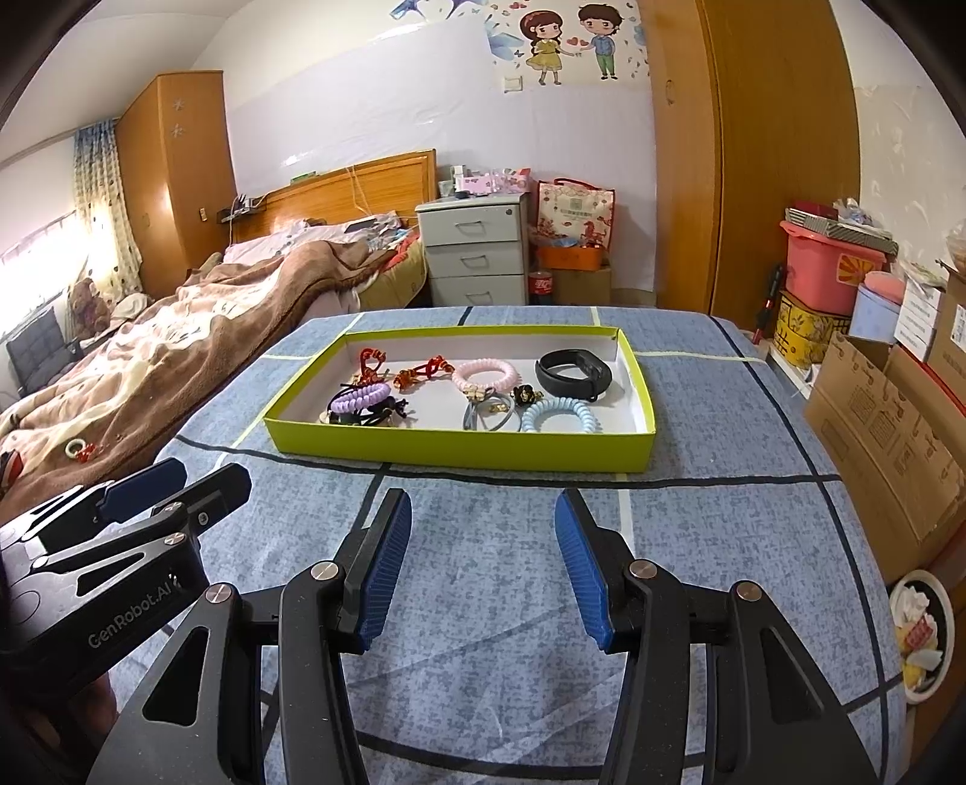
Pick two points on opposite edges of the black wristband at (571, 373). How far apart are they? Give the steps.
Actual size ≈ 6.2 cm
Edge pixels: (535, 368), (612, 379)
Size in the image = √((612 − 535)² + (379 − 368)²) = 78 px
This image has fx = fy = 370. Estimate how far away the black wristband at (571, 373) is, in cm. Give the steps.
Distance = focal length × actual size ÷ size in the image = 370 × 6.2 ÷ 78 = 29.4 cm
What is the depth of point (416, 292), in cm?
137.2
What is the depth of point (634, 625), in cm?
6.3
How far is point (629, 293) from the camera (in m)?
1.711
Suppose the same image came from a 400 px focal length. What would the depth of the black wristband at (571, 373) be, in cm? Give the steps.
Distance = focal length × actual size ÷ size in the image = 400 × 6.2 ÷ 78 = 31.8 cm
